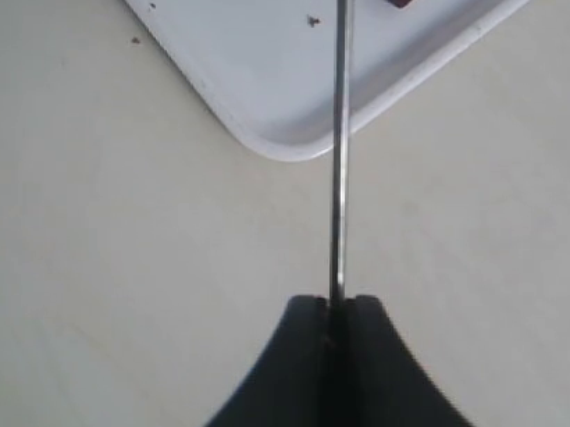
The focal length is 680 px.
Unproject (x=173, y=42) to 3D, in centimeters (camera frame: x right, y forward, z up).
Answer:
(-4.9, 30.1, 7.5)

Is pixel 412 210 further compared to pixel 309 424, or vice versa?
pixel 412 210

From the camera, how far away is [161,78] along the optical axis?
0.989 feet

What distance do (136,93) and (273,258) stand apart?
0.304 ft

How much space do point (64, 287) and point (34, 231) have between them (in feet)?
0.086

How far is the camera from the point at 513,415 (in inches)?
11.28

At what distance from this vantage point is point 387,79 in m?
0.302

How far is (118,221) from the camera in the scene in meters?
0.292

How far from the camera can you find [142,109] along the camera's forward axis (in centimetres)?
29.9

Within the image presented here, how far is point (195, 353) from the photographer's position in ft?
0.937

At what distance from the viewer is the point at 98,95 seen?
29.9 centimetres

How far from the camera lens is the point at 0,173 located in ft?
0.962

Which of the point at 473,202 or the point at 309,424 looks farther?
the point at 473,202

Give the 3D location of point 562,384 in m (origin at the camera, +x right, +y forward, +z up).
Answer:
(0.116, 0.289, -0.071)

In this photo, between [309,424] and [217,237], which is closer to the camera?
[309,424]

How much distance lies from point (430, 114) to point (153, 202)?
12.7 centimetres

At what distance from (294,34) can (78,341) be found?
158 mm

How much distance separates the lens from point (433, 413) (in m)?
0.082

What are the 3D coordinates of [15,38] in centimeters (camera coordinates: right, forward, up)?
(-11.6, 30.2, 7.6)

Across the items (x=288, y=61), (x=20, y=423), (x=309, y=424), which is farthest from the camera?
(x=288, y=61)

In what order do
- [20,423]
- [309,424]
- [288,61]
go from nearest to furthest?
1. [309,424]
2. [20,423]
3. [288,61]

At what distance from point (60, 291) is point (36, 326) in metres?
0.015

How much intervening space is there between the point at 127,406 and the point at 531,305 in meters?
0.171
